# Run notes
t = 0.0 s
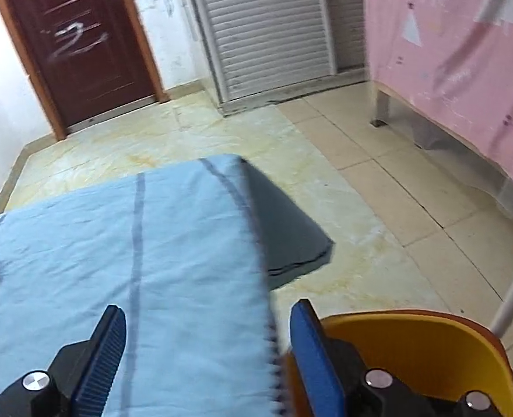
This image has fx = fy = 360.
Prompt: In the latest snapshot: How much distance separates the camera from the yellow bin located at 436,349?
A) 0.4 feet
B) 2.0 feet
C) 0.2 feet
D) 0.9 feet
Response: D

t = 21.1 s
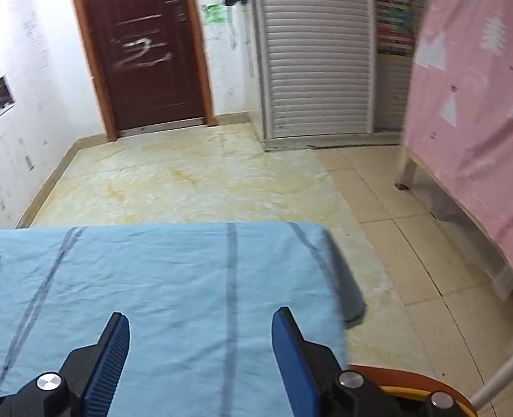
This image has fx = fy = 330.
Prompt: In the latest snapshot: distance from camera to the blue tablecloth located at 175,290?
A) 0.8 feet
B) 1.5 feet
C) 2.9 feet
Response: A

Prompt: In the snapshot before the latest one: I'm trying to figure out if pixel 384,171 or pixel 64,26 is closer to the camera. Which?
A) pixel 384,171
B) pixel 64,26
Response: A

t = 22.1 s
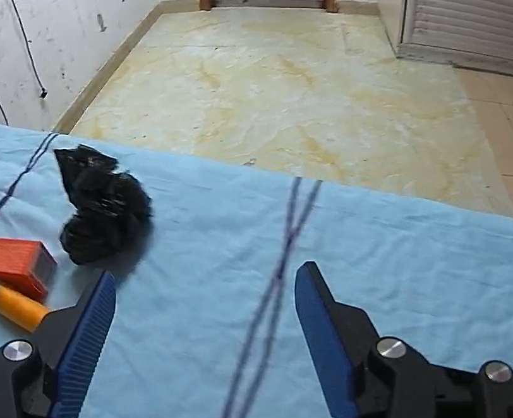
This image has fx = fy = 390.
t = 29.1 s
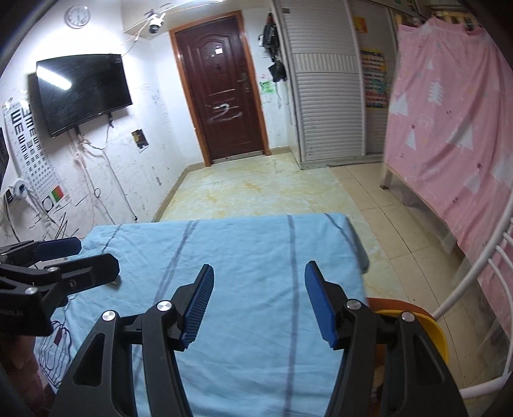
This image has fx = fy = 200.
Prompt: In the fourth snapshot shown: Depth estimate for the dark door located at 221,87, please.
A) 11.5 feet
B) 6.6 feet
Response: B

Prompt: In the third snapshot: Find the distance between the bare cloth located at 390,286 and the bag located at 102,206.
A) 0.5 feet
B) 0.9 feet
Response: A

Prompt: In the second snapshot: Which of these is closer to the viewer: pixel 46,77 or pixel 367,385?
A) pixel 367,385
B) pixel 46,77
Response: A

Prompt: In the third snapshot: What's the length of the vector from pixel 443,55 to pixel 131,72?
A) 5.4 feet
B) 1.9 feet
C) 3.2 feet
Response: A

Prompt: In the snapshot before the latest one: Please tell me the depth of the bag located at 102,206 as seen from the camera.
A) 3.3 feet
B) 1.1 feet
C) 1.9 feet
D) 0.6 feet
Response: D

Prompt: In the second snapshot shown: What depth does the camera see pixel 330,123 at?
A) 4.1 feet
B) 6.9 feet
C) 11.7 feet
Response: B

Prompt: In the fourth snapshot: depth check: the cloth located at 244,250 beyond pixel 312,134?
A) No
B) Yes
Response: A

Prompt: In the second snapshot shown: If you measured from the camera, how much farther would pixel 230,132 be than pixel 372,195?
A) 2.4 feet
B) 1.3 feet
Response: A

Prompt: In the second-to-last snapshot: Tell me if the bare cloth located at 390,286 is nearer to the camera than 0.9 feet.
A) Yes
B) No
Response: A

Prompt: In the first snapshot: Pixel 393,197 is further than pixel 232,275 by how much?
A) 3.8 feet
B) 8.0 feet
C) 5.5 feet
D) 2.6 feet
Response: A

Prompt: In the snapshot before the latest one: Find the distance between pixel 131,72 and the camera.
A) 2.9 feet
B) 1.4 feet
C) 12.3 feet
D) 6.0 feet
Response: D

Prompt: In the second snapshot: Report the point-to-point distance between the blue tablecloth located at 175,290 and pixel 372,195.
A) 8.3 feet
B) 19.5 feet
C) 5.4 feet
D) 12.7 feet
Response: C

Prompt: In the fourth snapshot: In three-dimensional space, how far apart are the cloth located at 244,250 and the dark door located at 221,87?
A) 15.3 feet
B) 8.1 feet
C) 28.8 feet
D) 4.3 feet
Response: B

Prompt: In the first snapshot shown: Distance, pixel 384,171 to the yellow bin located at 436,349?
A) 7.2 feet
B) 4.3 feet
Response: B

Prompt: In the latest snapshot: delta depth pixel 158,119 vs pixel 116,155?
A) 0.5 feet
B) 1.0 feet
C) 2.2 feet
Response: C

